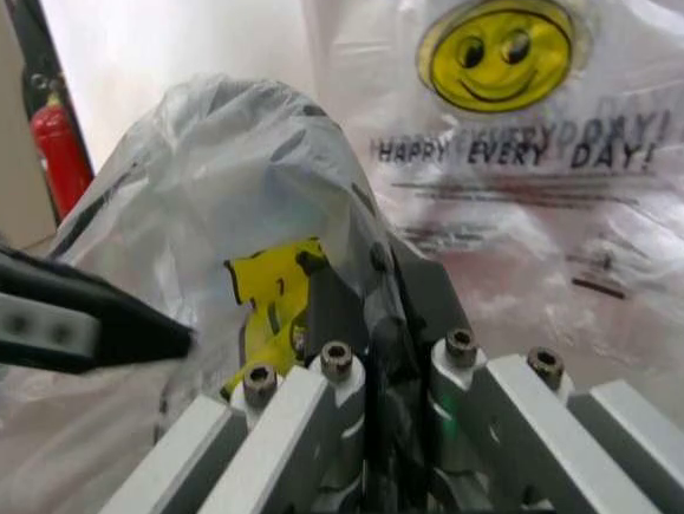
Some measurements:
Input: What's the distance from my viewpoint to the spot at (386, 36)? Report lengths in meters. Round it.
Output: 0.36 m
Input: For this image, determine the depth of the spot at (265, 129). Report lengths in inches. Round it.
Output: 6 in
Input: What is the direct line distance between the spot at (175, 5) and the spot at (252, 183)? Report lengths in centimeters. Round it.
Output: 49 cm
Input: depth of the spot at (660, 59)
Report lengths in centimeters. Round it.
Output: 25 cm
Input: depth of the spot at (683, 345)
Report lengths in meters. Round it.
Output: 0.26 m
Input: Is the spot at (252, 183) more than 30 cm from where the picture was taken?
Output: no
